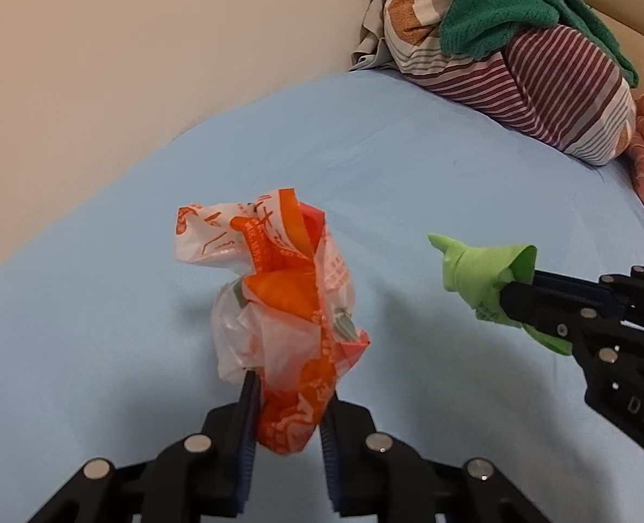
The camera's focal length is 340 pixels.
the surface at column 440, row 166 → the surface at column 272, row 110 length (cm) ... 24.2
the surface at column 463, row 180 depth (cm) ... 34.9
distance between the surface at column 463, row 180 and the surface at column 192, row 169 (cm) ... 30.2
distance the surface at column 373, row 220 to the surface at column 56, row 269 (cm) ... 30.1
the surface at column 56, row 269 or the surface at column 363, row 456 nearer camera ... surface at column 363, row 456
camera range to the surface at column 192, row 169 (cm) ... 33.8
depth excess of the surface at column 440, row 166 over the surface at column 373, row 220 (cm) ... 7.2
